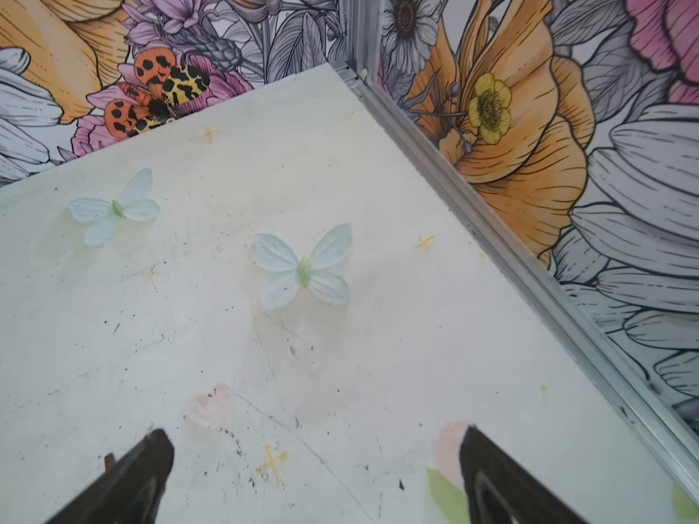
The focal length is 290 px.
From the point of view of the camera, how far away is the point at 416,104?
427mm

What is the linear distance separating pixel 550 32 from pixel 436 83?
13.7 centimetres

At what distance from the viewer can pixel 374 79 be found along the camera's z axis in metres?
0.469

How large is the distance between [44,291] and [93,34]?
26.8 cm

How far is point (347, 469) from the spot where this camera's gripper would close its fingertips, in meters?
0.153

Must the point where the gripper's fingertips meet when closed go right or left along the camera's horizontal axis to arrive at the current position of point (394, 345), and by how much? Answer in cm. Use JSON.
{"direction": "right", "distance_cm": 5.0}

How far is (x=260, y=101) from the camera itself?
399mm

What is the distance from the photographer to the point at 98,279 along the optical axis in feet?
0.905

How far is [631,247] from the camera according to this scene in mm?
268

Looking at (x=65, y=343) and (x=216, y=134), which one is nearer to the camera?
(x=65, y=343)

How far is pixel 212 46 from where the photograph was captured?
37.1 centimetres

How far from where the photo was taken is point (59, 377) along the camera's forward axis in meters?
0.232

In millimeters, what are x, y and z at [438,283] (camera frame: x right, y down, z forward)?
(80, 20, 284)

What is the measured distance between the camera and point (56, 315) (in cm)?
25.7

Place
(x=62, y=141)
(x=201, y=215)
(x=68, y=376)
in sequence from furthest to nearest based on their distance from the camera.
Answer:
(x=62, y=141) > (x=201, y=215) > (x=68, y=376)

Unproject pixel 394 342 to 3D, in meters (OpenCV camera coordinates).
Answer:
(0.037, 0.066, 0.258)

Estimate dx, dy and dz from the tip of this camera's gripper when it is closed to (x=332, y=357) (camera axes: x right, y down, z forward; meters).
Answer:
(-0.003, 0.023, 0.159)

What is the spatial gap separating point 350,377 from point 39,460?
0.860 feet

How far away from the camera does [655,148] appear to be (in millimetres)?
232

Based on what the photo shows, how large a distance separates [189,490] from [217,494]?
2.2 centimetres

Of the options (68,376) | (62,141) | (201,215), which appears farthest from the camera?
(62,141)

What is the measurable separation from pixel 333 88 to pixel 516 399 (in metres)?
0.394

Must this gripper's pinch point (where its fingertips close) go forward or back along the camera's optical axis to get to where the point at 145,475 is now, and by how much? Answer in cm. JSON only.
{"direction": "back", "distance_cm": 2.1}

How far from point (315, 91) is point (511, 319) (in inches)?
13.86

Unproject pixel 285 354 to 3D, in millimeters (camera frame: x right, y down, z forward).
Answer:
(-57, 76, 249)

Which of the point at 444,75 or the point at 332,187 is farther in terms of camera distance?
the point at 444,75

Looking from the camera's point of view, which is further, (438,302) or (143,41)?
(143,41)
